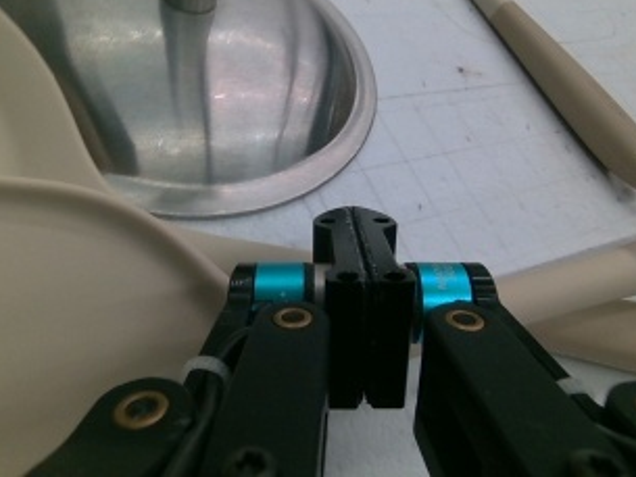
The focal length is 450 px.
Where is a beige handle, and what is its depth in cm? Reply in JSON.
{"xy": [614, 138], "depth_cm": 19.2}
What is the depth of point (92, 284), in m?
0.091
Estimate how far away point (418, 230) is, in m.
0.153
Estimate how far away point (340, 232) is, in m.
0.096
